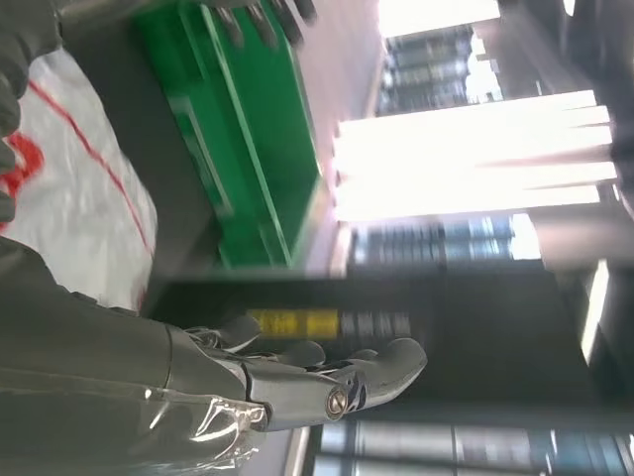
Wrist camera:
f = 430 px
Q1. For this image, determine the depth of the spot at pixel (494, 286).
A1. ~352 mm

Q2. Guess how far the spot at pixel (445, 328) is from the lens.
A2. ~332 mm

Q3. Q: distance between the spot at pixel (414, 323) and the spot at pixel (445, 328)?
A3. ~24 mm

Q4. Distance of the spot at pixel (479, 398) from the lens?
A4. ~282 mm

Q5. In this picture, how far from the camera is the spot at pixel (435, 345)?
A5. ~322 mm

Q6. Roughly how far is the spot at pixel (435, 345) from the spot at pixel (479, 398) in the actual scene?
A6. ~51 mm

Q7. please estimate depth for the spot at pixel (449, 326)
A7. ~333 mm

